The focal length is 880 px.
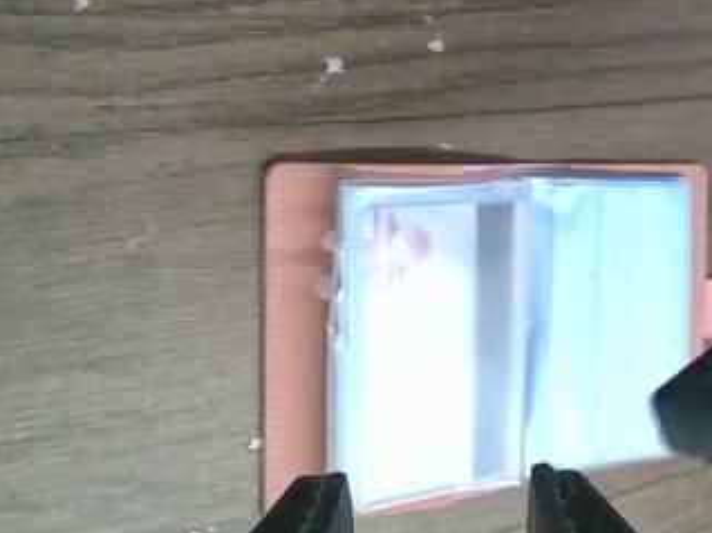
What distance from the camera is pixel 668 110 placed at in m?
0.293

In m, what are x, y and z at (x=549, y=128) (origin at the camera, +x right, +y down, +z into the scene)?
(0.063, -0.045, 0.277)

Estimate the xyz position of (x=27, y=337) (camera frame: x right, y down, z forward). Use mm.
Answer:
(-83, 18, 233)

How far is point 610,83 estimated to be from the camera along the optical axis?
28.3cm

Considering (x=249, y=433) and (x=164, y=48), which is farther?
(x=249, y=433)

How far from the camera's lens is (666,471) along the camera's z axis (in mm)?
315

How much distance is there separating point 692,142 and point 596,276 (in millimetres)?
65

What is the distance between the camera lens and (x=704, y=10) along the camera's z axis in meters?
0.292

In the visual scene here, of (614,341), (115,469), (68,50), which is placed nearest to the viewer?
(68,50)

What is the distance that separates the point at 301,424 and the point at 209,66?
10.4 cm

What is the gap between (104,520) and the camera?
0.812 feet

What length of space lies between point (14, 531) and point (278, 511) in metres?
0.183

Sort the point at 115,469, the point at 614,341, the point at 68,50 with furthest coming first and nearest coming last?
the point at 614,341, the point at 115,469, the point at 68,50

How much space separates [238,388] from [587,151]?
0.441 ft

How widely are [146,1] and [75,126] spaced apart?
3.7 centimetres

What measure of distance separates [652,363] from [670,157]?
0.235ft

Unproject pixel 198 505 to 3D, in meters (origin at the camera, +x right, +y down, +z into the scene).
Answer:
(-0.044, 0.066, 0.256)

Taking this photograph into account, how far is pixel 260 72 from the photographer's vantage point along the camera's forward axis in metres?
0.243

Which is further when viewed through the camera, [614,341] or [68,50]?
[614,341]

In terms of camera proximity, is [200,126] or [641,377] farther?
[641,377]

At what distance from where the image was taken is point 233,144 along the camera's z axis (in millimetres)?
243

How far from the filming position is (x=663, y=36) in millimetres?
287

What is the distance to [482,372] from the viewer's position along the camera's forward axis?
268mm
